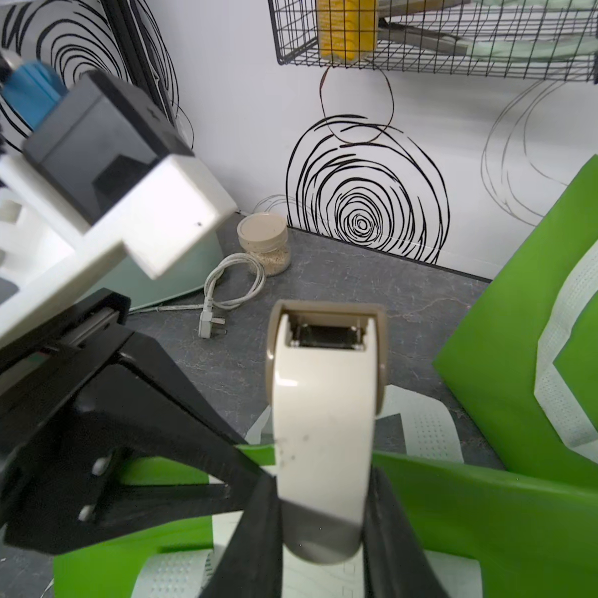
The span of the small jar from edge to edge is 2.7 inches.
